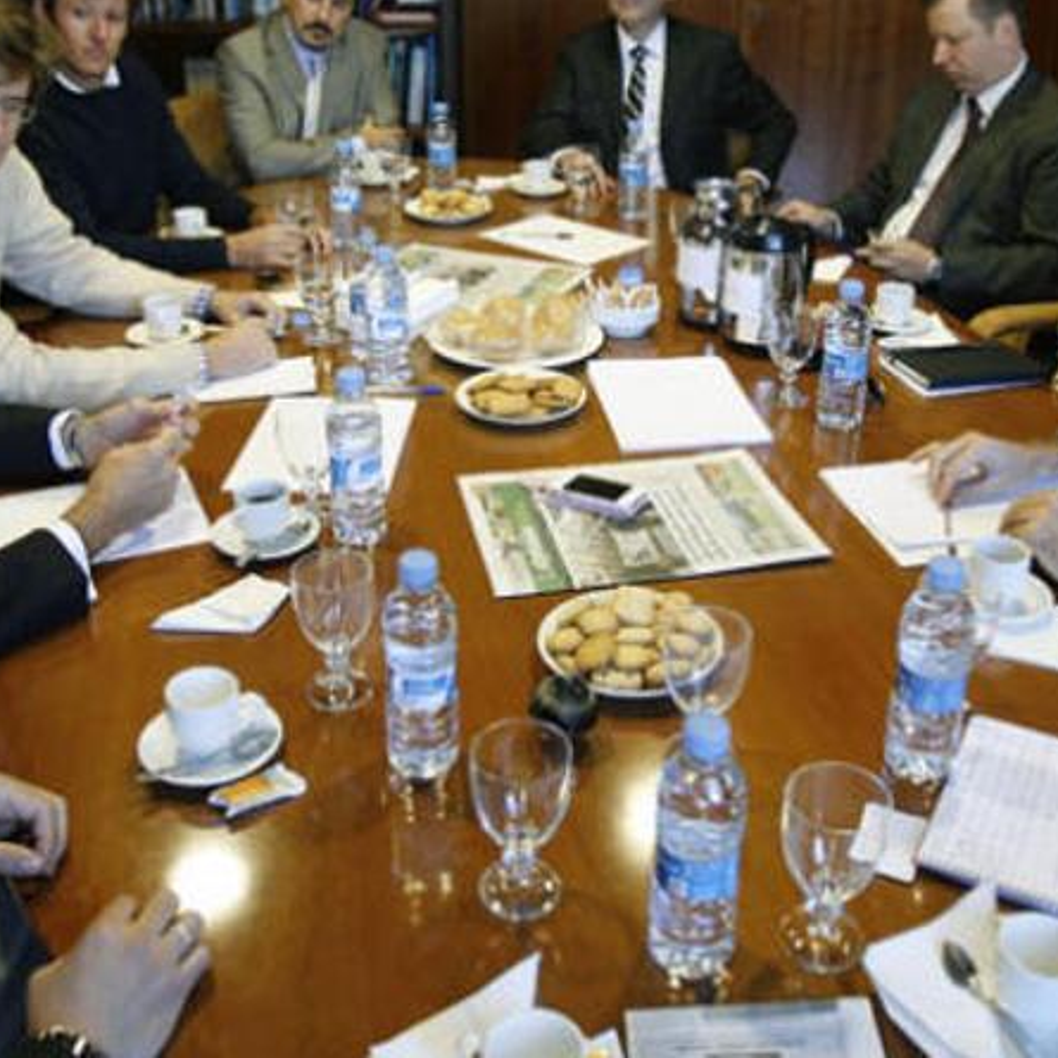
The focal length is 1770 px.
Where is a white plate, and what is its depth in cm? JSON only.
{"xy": [521, 360], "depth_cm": 226.3}
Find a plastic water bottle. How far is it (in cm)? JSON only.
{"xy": [697, 854], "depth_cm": 117.2}
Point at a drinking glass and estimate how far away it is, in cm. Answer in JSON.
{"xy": [828, 859], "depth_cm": 124.6}
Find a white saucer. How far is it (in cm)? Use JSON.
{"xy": [219, 764], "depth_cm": 138.5}
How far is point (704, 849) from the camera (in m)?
1.171
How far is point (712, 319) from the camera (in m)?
2.408
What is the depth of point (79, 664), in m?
1.547
